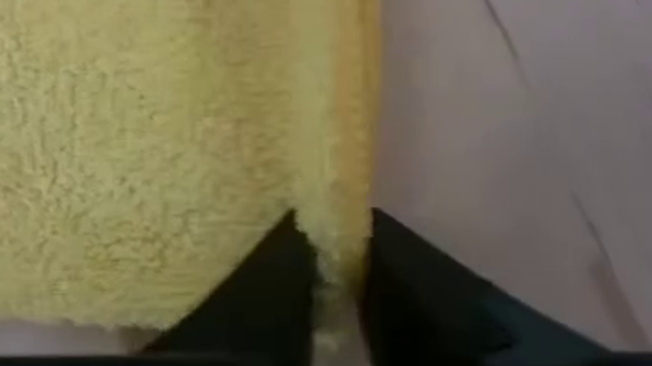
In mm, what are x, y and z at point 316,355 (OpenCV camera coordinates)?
(-2, 30, 108)

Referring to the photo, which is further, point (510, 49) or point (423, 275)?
point (510, 49)

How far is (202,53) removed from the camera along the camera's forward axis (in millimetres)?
115

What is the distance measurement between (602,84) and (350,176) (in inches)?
1.92

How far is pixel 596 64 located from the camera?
0.11 metres

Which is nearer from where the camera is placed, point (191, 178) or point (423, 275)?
point (423, 275)

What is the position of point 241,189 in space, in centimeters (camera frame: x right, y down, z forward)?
(-1.6, 0.1, 11.2)

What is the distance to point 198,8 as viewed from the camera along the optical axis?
0.12 meters

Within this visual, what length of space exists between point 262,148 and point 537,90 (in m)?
0.05

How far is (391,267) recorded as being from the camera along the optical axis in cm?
8.3

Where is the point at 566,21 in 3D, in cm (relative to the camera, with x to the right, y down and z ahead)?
(4.5, -3.0, 11.4)

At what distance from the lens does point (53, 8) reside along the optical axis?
11.4cm

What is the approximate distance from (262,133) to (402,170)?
0.03m

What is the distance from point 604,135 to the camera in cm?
11.2

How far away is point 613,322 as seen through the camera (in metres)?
0.11

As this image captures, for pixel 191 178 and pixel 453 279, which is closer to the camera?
pixel 453 279

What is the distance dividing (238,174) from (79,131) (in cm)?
3.2

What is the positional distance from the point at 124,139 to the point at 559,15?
3.35 inches

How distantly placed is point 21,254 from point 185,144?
0.04m

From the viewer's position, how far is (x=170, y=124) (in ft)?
0.37

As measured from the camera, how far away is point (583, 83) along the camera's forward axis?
11.3cm
